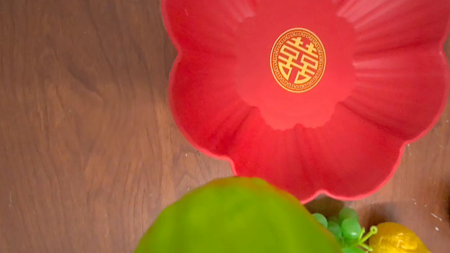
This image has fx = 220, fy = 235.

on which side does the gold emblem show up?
Right.
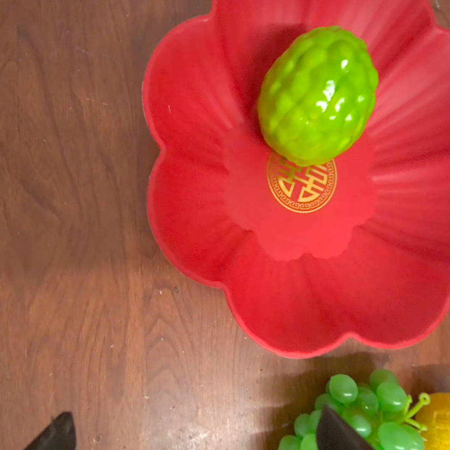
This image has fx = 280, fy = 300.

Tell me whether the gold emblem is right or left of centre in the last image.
Right.
